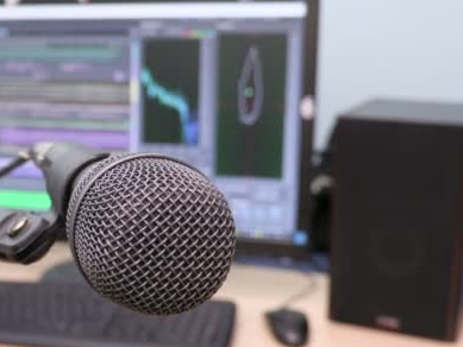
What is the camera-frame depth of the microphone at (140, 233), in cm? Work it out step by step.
Opposite edges: (65, 231), (235, 231)
True size parallel to the image plane ≈ 9.7 cm
Apparent size = 235 − 65 = 170 px
Focal length ≈ 790 px
Distance from the camera = focal length × true size / apparent size = 790 × 9.7 / 170 = 45.1 cm
